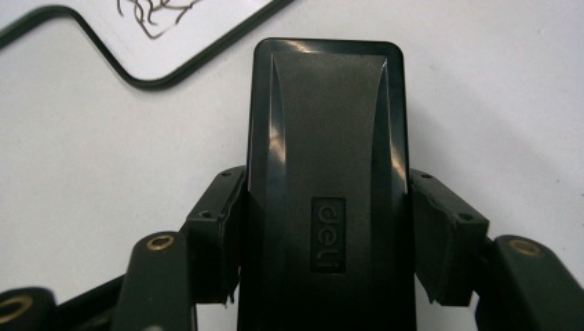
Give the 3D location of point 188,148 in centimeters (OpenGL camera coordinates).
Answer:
(-4.6, 0.8, -13.3)

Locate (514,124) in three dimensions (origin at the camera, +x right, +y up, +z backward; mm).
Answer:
(97, 18, -130)

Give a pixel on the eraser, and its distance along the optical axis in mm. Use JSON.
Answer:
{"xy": [328, 124], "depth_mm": 80}

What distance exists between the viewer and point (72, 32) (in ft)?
0.512

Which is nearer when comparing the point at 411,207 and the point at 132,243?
the point at 411,207

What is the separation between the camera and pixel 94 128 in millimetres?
139

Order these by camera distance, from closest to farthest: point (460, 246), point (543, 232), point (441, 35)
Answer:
point (460, 246) → point (543, 232) → point (441, 35)

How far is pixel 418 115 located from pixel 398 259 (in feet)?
0.259

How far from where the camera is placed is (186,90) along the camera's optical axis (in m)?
0.141

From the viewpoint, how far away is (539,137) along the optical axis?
12.8cm

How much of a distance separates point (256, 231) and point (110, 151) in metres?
0.096

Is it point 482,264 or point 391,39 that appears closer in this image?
point 482,264

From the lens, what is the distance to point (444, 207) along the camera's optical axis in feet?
0.222

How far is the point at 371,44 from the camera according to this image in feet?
0.280

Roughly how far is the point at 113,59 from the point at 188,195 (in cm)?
8.0

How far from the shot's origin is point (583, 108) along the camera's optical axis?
130 mm

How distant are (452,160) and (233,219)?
0.100 m

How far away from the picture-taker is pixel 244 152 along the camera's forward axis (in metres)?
0.131
